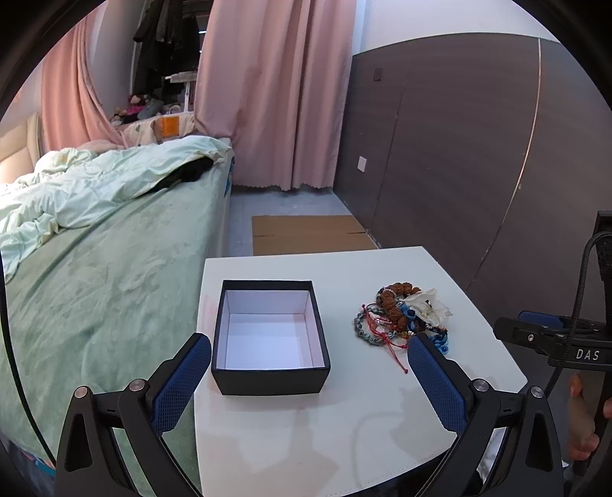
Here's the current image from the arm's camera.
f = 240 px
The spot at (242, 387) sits 19 centimeters from the camera.
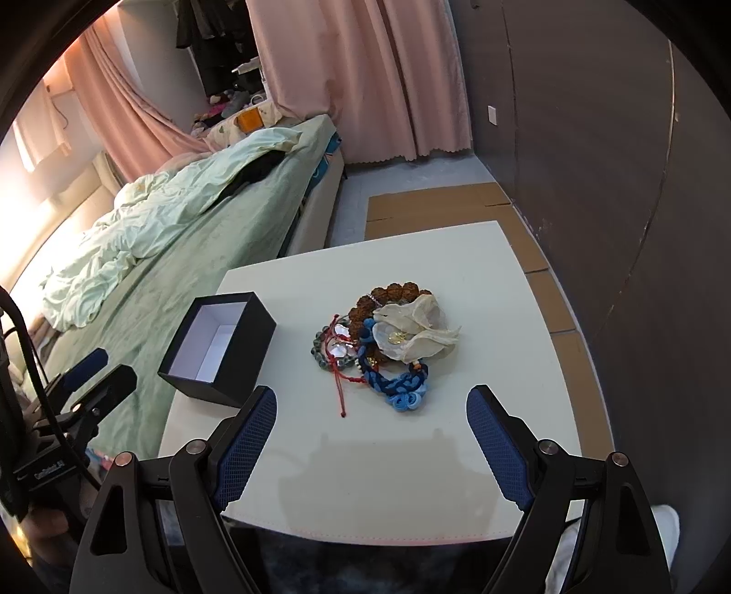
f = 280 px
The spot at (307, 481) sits 20 centimeters from the camera.
